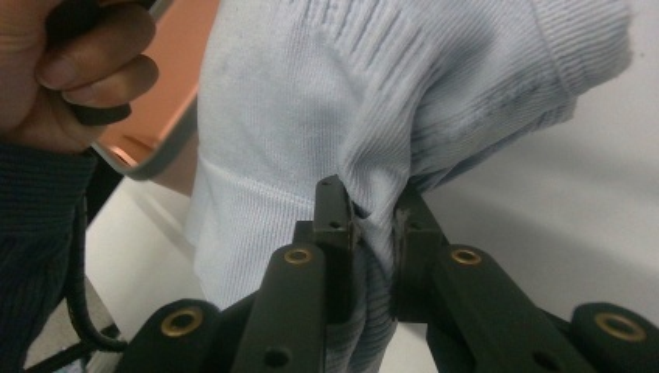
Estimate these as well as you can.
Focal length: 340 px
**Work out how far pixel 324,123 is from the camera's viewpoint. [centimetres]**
10

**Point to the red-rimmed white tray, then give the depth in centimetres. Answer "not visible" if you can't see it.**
not visible

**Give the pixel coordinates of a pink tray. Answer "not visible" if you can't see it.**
148,123

